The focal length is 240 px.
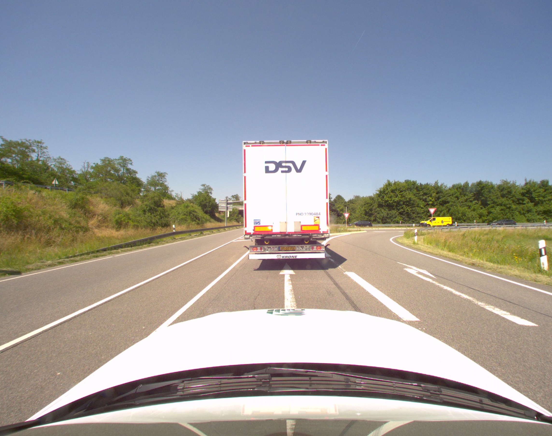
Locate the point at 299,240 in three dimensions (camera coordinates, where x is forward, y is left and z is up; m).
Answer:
(9.03, -0.93, -0.85)

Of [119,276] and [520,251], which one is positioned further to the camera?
[520,251]

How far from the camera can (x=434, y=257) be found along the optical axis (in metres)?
9.76

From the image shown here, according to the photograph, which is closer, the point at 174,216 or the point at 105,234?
the point at 105,234

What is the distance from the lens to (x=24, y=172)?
95.1 feet

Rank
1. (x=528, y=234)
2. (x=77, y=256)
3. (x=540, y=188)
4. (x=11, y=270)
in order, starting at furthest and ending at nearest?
(x=540, y=188) > (x=528, y=234) > (x=77, y=256) > (x=11, y=270)

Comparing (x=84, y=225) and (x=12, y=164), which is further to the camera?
(x=12, y=164)

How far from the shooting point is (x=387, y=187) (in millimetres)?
51467

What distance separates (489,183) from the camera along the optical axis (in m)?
51.3

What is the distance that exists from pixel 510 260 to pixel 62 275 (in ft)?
52.8

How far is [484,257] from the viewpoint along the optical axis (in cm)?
1015

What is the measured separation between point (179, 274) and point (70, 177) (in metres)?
51.8

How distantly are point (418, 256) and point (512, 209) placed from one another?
57230mm

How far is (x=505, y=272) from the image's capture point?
22.1 ft

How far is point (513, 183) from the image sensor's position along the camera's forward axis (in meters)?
55.1

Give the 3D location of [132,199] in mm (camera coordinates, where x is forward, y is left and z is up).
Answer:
(31779, 18950, 2425)

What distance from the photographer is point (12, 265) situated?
9396 millimetres

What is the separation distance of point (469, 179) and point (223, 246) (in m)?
61.3

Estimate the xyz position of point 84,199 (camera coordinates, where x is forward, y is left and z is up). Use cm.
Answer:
(2170, 1721, 163)

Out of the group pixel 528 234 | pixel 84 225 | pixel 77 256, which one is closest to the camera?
pixel 77 256

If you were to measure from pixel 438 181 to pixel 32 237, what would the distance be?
65.7 meters

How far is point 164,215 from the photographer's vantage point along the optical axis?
1159 inches

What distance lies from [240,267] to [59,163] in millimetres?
48631
